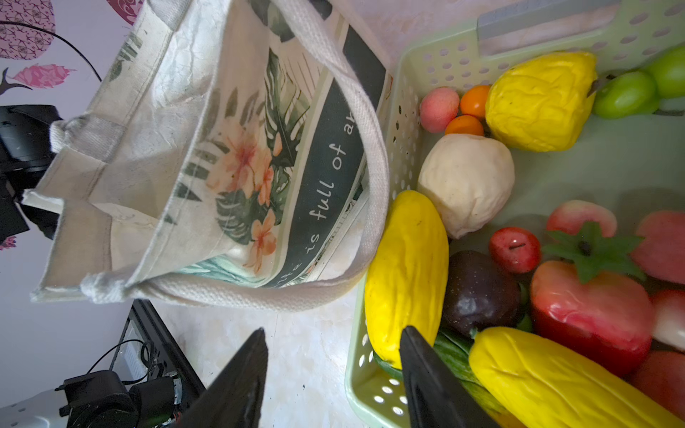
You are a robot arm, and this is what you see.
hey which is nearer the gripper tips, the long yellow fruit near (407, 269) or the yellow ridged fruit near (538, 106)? the long yellow fruit
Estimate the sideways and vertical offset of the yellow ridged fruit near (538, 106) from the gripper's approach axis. 15.1 cm right, 6.8 cm up
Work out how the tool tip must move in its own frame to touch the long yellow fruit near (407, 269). 5.2 cm right, 2.2 cm down, 6.3 cm forward
